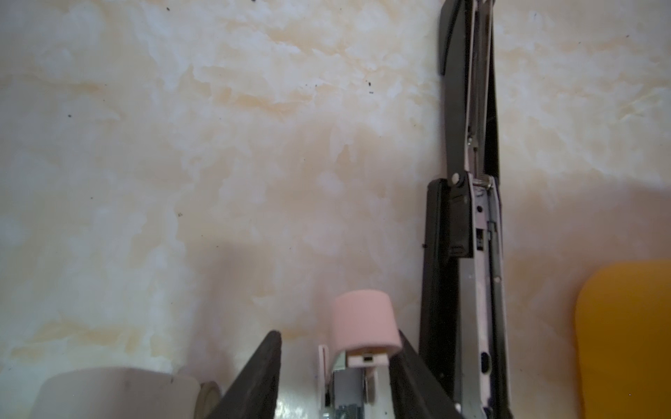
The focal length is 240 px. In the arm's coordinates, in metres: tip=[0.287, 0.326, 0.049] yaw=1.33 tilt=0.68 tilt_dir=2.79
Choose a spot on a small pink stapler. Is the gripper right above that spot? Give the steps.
Small pink stapler: at (362, 323)
Spot straight below the gripper: (331, 344)
Gap right in the image ~ 0.007 m
Gap up in the image ~ 0.013 m
Image right, in the arm's axes = (cos(yaw), sin(yaw)) = (cos(1.33), sin(1.33)) = (0.238, 0.971)
Image up, in the arm's axes = (-sin(yaw), cos(yaw)) = (-0.971, 0.238)
Move = gap right * image right + gap up * image up = 0.007 * (0.238, 0.971) + 0.013 * (-0.971, 0.238) = (-0.011, 0.010) m
New position = tip + move = (0.287, 0.326) + (-0.011, 0.010) = (0.276, 0.336) m
Length of the move = sqrt((-0.011)**2 + 0.010**2) = 0.015 m
Lined up (within 0.02 m)? 0.015 < 0.02, so yes
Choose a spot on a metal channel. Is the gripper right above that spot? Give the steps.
Metal channel: at (345, 392)
Spot straight below the gripper: (331, 344)
Gap right in the image ~ 0.008 m
Gap up in the image ~ -0.026 m
Image right, in the arm's axes = (cos(yaw), sin(yaw)) = (cos(1.33), sin(1.33)) = (0.238, 0.971)
Image up, in the arm's axes = (-sin(yaw), cos(yaw)) = (-0.971, 0.238)
Move = gap right * image right + gap up * image up = 0.008 * (0.238, 0.971) + (-0.026) * (-0.971, 0.238) = (0.027, 0.002) m
New position = tip + move = (0.287, 0.326) + (0.027, 0.002) = (0.314, 0.328) m
Length of the move = sqrt(0.027**2 + 0.002**2) = 0.027 m
Lined up (within 0.02 m)? 0.027 >= 0.02, so no
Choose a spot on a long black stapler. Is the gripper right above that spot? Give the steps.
Long black stapler: at (468, 224)
Spot straight below the gripper: (331, 344)
Gap right in the image ~ 0.074 m
Gap up in the image ~ 0.048 m
Image right, in the arm's axes = (cos(yaw), sin(yaw)) = (cos(1.33), sin(1.33)) = (0.238, 0.971)
Image up, in the arm's axes = (-sin(yaw), cos(yaw)) = (-0.971, 0.238)
Move = gap right * image right + gap up * image up = 0.074 * (0.238, 0.971) + 0.048 * (-0.971, 0.238) = (-0.029, 0.083) m
New position = tip + move = (0.287, 0.326) + (-0.029, 0.083) = (0.258, 0.409) m
Length of the move = sqrt((-0.029)**2 + 0.083**2) = 0.088 m
Lined up (within 0.02 m)? 0.088 >= 0.02, so no
